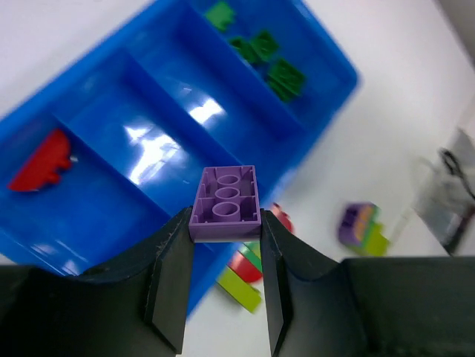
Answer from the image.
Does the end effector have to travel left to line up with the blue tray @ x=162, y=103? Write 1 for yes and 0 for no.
1
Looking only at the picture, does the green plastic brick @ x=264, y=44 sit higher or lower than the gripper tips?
In the picture, the green plastic brick @ x=264, y=44 appears higher than the gripper tips.
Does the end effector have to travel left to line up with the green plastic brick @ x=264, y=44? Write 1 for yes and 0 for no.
0
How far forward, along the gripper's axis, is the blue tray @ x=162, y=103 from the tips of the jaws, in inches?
Approx. 6.6 inches.
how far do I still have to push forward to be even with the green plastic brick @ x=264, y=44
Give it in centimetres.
Still 26.9 centimetres.
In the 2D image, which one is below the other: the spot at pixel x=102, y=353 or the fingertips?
The spot at pixel x=102, y=353 appears below the fingertips in the 2D image.
